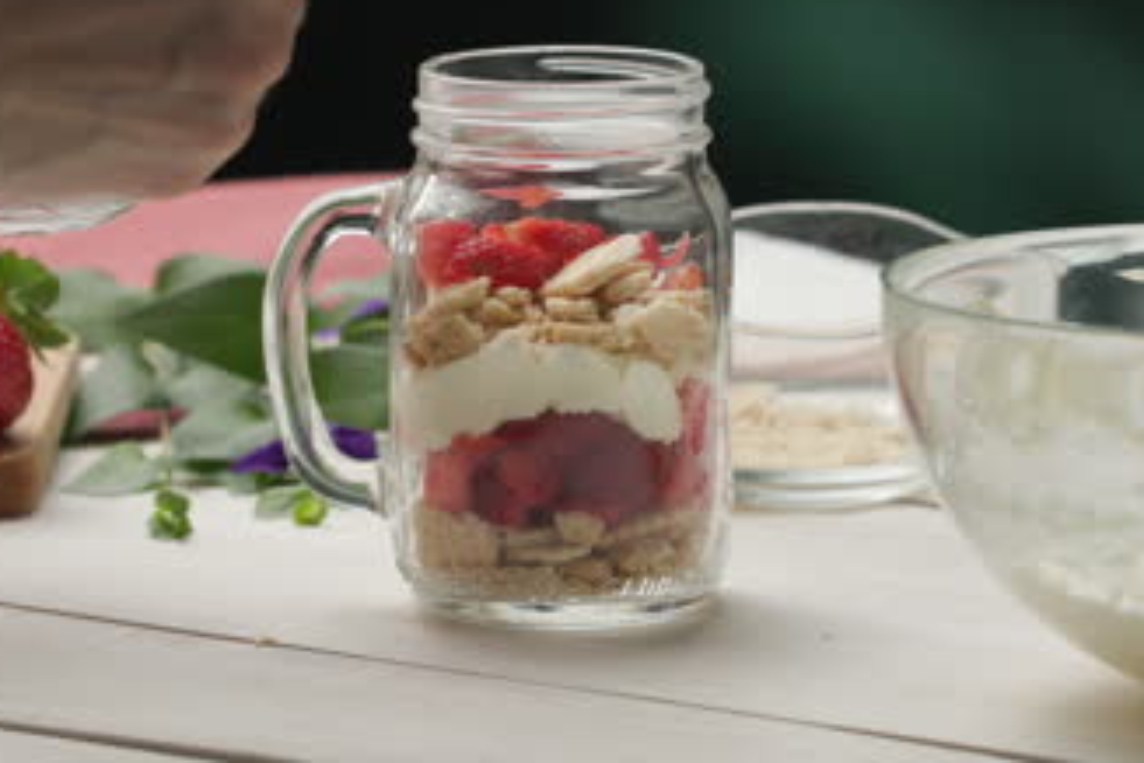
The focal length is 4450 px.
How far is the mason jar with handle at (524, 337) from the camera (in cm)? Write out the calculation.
Opposite edges: (520, 44), (517, 625)
Actual size ≈ 13.4 cm
Size in the image = √((520 − 517)² + (625 − 44)²) = 581 px
Depth = focal length × actual size ÷ size in the image = 4450 × 13.4 ÷ 581 = 102.6 cm
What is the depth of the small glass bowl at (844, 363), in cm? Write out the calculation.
Opposite edges: (842, 200), (842, 508)
Actual size ≈ 8.4 cm
Size in the image = 508 − 200 = 308 px
Depth = focal length × actual size ÷ size in the image = 4450 × 8.4 ÷ 308 = 121.4 cm
